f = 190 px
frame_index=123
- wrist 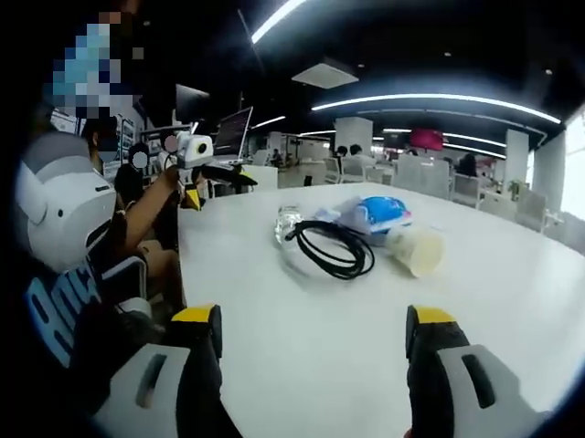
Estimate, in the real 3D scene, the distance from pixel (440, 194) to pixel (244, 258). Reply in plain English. The segment joining pixel (440, 194) and pixel (244, 258) has a length of 1.54m.
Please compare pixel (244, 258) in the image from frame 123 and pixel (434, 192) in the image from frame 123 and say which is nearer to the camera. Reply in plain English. Of pixel (244, 258) in the image from frame 123 and pixel (434, 192) in the image from frame 123, the shallower in depth is pixel (244, 258) in the image from frame 123.
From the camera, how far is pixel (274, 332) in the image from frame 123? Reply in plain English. In camera coordinates, pixel (274, 332) in the image from frame 123 has a depth of 0.17m.
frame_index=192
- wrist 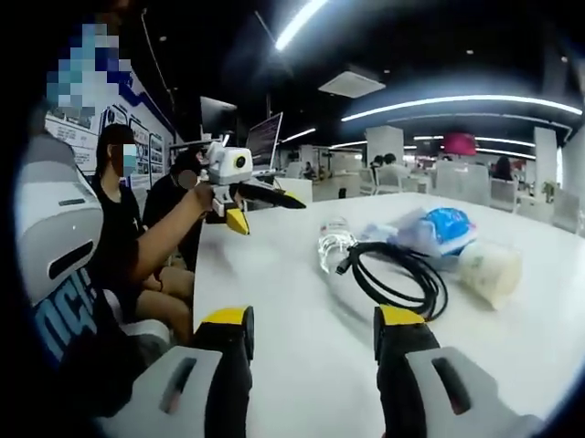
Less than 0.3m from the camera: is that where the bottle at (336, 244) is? Yes
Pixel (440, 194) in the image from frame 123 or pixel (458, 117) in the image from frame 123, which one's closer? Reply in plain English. From the camera's viewpoint, the closer of pixel (458, 117) in the image from frame 123 and pixel (440, 194) in the image from frame 123 is pixel (440, 194) in the image from frame 123.
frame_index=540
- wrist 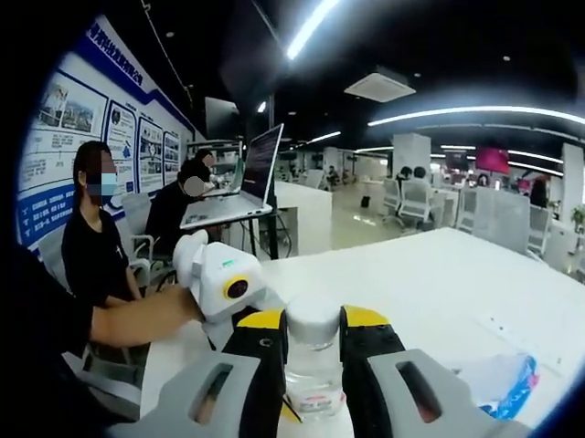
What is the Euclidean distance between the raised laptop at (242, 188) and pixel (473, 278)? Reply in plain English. A straight line from the raised laptop at (242, 188) to pixel (473, 278) would be 0.89m long.
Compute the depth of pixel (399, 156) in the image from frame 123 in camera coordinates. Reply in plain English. Relative to the camera, pixel (399, 156) in the image from frame 123 sits at a depth of 1.42m.
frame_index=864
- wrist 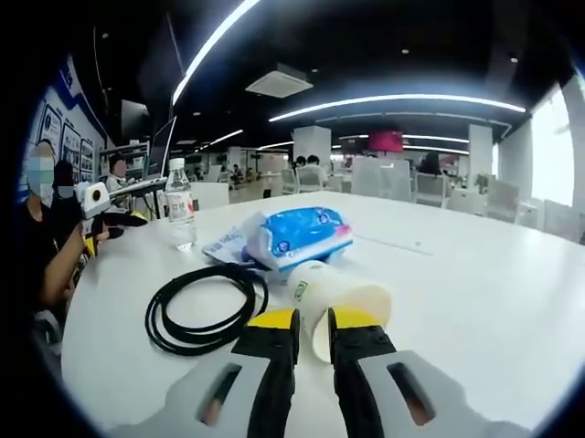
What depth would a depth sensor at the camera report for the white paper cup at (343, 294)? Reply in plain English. Relative to the camera, the white paper cup at (343, 294) sits at a depth of 0.12m.
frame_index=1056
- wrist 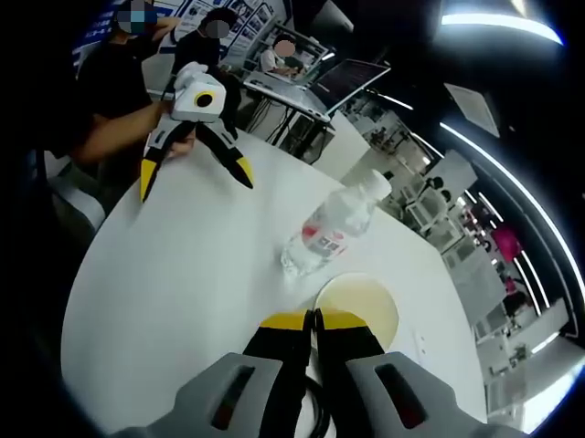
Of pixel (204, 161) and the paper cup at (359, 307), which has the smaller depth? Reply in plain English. Of the paper cup at (359, 307) and pixel (204, 161), the one nearer the lens is the paper cup at (359, 307).
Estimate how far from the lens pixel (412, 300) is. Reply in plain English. From where the picture was taken, pixel (412, 300) is about 0.43m away.
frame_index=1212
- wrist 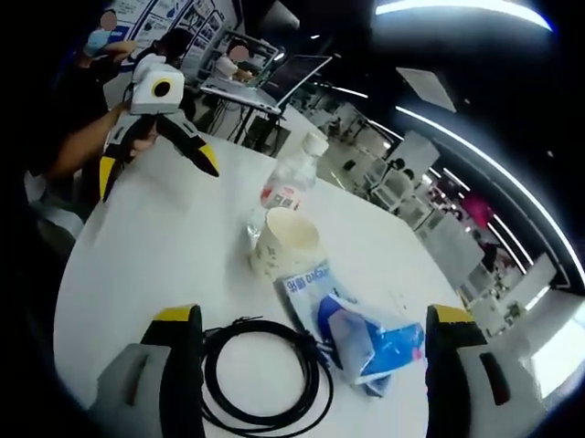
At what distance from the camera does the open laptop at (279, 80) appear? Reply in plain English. The camera is separated from the open laptop at (279, 80) by 0.58m.
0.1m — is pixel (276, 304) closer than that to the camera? No
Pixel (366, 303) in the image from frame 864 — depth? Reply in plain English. The camera depth at pixel (366, 303) in the image from frame 864 is 0.13m.
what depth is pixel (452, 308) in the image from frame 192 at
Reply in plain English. The camera depth at pixel (452, 308) in the image from frame 192 is 0.17m.
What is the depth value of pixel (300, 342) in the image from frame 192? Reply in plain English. The camera is separated from pixel (300, 342) in the image from frame 192 by 0.16m.
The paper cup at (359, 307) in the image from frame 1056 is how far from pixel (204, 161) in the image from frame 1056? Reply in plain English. Pixel (204, 161) in the image from frame 1056 and the paper cup at (359, 307) in the image from frame 1056 sit about 0.34m from each other.
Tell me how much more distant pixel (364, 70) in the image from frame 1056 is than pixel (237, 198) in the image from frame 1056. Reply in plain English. Compared with pixel (237, 198) in the image from frame 1056, pixel (364, 70) in the image from frame 1056 is farther from the lens by 0.15m.
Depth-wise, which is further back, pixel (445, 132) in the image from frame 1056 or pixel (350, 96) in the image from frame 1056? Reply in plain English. Given pixel (445, 132) in the image from frame 1056 and pixel (350, 96) in the image from frame 1056, the farther one from the lens is pixel (445, 132) in the image from frame 1056.
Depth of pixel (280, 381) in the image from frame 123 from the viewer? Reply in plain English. From the lens, pixel (280, 381) in the image from frame 123 is about 0.12m away.
